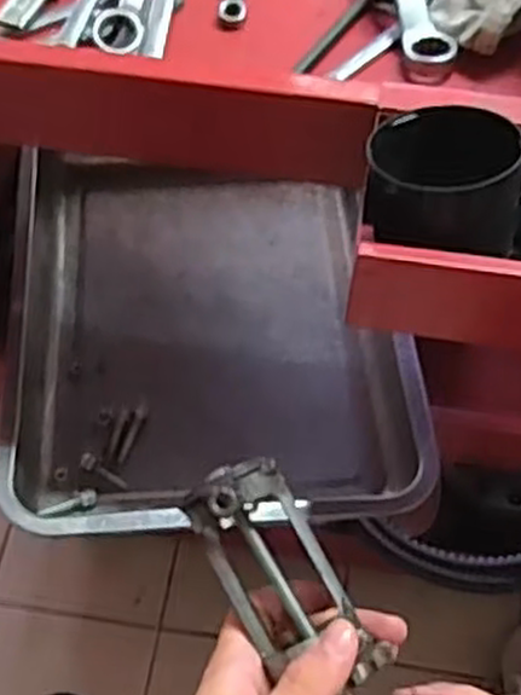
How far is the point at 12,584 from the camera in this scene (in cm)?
98.9

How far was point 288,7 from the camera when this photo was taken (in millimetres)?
522

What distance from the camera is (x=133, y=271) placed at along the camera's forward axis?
0.737m

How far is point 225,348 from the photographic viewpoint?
0.702 metres

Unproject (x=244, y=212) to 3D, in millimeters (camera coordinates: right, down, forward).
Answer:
(-14, -114, 778)

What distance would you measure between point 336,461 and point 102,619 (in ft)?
1.464

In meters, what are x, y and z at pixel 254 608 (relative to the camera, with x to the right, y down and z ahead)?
(-0.003, 0.125, 0.418)

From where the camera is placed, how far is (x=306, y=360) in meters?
0.691

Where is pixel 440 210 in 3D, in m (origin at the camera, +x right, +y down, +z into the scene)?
(0.077, -0.057, 0.387)

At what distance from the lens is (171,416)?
26.06 inches

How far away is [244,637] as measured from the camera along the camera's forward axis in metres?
0.402

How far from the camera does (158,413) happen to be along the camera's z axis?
66.3cm

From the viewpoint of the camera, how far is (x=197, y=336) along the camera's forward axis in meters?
0.708
